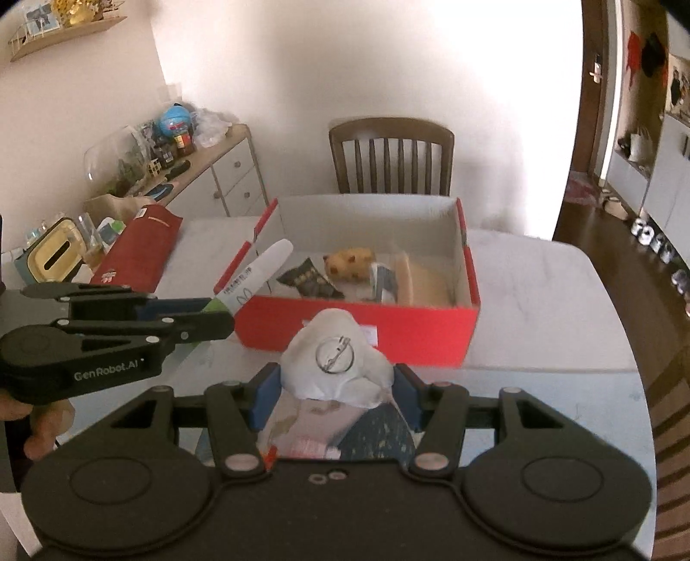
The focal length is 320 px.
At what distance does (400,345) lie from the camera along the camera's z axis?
1.077ft

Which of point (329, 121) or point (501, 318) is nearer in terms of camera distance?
point (501, 318)

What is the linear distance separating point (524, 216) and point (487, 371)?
108.9 centimetres

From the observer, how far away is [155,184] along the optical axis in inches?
34.17

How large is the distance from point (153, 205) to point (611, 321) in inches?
34.90

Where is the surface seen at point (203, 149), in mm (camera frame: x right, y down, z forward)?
(-512, -549, 1048)

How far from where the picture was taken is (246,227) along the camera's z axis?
0.62m

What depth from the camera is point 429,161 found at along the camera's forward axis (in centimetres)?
103.0

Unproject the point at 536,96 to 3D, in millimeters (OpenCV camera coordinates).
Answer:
(679, -680, 790)

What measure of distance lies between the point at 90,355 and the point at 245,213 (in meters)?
1.15

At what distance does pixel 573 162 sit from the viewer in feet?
6.97

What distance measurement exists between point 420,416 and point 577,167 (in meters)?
3.19

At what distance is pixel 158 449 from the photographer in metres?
0.05

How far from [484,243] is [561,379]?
267 mm

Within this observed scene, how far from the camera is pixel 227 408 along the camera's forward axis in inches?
3.07

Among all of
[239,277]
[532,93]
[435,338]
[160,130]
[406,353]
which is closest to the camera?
[239,277]

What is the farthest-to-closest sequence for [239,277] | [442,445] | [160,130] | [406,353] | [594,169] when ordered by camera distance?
1. [594,169]
2. [160,130]
3. [406,353]
4. [239,277]
5. [442,445]

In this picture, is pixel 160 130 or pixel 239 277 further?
pixel 160 130

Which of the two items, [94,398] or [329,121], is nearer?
[94,398]

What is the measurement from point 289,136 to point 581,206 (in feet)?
7.15

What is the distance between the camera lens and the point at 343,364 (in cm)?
13.0

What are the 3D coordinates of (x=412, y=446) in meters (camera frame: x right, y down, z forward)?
(0.073, 0.151, 0.288)

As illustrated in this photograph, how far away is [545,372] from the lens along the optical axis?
12.55 inches
